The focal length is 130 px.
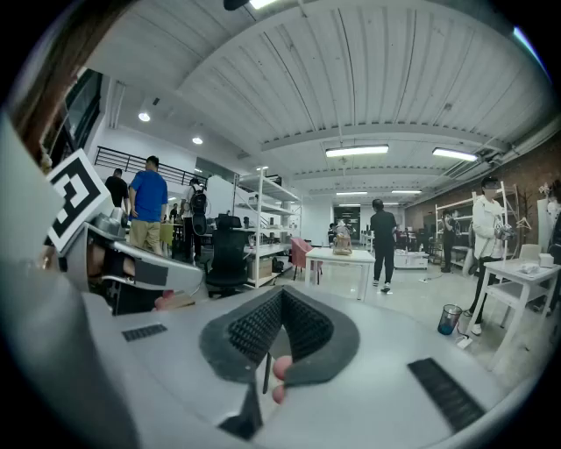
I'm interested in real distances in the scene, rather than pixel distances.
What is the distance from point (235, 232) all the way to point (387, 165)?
14.316 ft

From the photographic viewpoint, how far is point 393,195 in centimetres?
443.9

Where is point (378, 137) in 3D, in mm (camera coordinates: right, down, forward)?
(1957, -1698, 2064)

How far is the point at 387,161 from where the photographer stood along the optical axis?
290.3 cm

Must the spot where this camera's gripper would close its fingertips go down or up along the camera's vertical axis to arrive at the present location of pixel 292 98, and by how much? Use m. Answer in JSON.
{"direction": "up", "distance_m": 1.907}

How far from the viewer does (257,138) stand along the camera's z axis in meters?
2.608

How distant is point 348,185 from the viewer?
16.366 ft

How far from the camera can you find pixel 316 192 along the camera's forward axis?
18.155 ft

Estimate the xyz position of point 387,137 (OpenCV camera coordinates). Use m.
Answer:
(2.131, -1.695, 1.987)

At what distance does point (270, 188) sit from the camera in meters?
2.657

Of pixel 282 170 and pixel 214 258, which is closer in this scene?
pixel 214 258

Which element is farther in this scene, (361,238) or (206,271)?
(361,238)

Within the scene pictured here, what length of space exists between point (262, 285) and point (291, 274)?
3.130 feet

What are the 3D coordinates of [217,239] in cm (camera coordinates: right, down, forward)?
(-94.9, 28.4, 183.4)

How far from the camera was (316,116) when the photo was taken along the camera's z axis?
1894 mm

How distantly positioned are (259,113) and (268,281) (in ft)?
9.955

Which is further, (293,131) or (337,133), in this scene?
(293,131)

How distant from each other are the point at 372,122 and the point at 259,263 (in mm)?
3171

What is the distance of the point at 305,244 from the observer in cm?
311.1

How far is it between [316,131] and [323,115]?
1.244ft

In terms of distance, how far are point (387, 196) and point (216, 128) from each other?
626.5 centimetres

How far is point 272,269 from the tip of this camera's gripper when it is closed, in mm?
2557

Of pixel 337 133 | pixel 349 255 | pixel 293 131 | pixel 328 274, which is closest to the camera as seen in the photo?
pixel 349 255

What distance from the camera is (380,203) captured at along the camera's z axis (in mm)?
2228

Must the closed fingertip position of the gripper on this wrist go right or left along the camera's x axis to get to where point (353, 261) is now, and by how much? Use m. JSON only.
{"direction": "right", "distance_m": 0.818}

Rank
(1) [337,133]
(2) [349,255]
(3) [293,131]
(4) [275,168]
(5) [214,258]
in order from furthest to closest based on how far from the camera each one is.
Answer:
(4) [275,168]
(3) [293,131]
(1) [337,133]
(5) [214,258]
(2) [349,255]

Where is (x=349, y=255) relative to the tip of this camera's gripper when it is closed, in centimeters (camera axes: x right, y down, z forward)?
(82.8, 37.3, 137.4)
